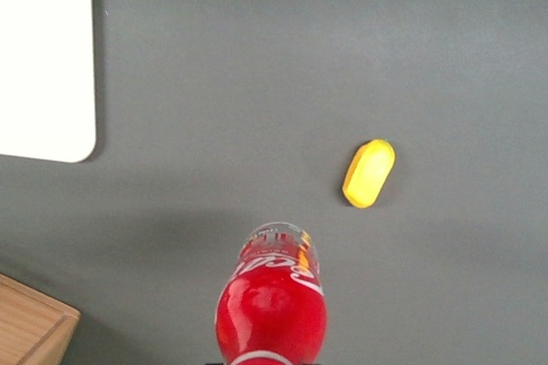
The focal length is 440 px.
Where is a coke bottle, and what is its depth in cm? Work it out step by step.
Position in the image: (269, 311)
Endpoints: (218, 343), (322, 343)
Apparent size = 322 − 218 = 104 px
True size ≈ 4.2 cm
Distance = focal length × true size ÷ apparent size = 440 × 4.2 ÷ 104 = 17.8 cm
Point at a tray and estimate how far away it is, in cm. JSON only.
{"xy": [5, 65], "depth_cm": 49.8}
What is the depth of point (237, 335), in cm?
16.7
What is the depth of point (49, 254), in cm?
58.7
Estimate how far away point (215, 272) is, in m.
0.59
